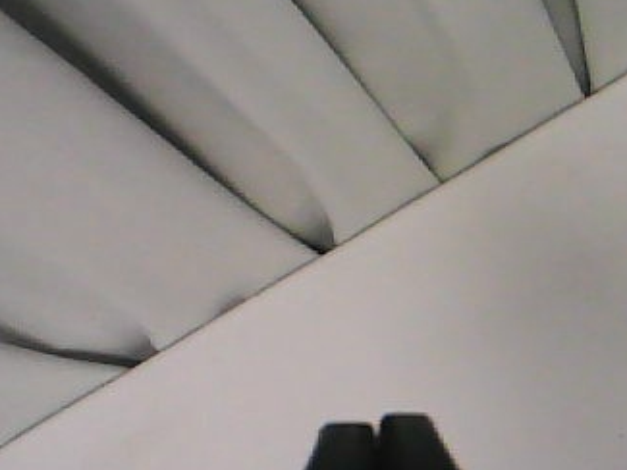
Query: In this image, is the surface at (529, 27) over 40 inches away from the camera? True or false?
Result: false
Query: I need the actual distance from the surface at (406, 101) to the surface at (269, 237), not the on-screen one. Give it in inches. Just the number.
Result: 5.1
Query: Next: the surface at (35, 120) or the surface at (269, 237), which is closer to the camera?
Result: surface at (35, 120)
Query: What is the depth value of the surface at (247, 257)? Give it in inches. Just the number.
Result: 24.9
